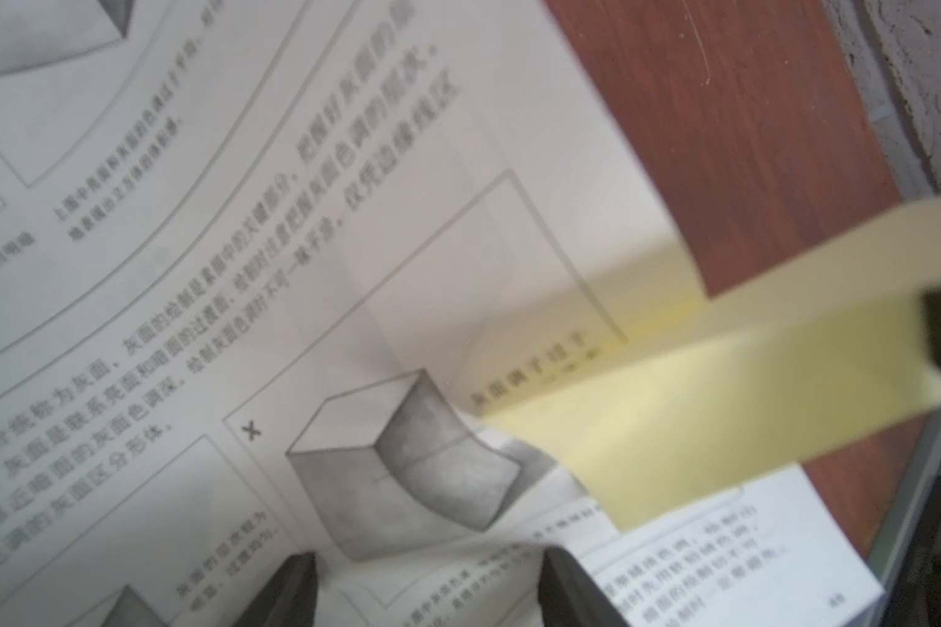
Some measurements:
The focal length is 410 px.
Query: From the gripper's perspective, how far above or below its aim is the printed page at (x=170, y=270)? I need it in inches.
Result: Up: 2.3 inches.
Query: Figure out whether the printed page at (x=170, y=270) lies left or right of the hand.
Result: Left.
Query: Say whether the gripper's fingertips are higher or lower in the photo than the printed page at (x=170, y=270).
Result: Lower.
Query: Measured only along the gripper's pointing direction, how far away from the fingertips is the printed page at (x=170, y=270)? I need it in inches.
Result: Approx. 0.8 inches.
